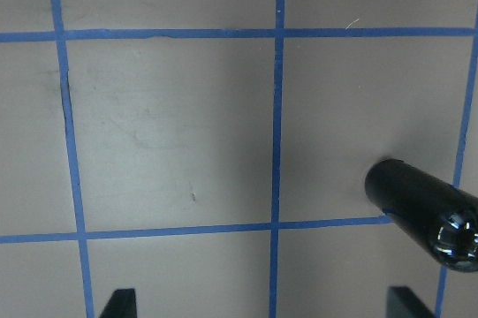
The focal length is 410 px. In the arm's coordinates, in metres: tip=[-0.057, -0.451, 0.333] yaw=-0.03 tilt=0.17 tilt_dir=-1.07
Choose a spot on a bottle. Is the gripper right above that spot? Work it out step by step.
Bottle: pixel (452, 223)
Where the gripper would land: (213, 128)
Gap right in the picture ≈ 0.206 m
Gap up in the picture ≈ -0.060 m
Picture right, in the arm's axes = (cos(yaw), sin(yaw)) = (cos(-0.03), sin(-0.03)) = (1.000, -0.030)
Picture up, in the arm's axes = (-sin(yaw), cos(yaw)) = (0.030, 1.000)
Move = gap right · picture right + gap up · picture up = 0.206 · (1.000, -0.030) + (-0.060) · (0.030, 1.000) = (0.204, -0.066) m
Goal = tip + move = (-0.057, -0.451) + (0.204, -0.066) = (0.147, -0.517) m
Distance to move = √(0.204² + (-0.066)²) = 0.214 m
Lined up (within 0.02 m)? 0.214 ≥ 0.02, so no
